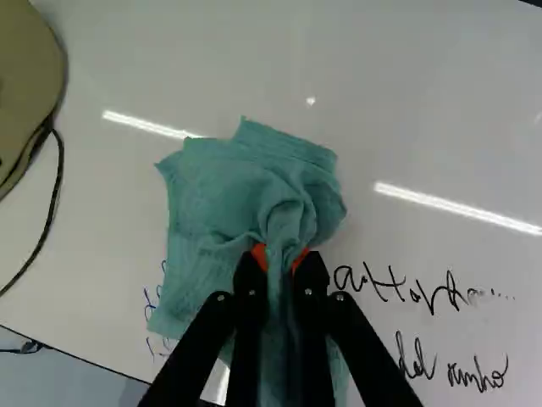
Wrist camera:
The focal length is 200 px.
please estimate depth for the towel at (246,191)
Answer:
7 inches.
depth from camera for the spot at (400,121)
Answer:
9 inches.
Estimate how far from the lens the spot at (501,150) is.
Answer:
9 inches.
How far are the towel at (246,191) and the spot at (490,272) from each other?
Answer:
10 inches.
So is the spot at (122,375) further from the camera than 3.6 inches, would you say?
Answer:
Yes.
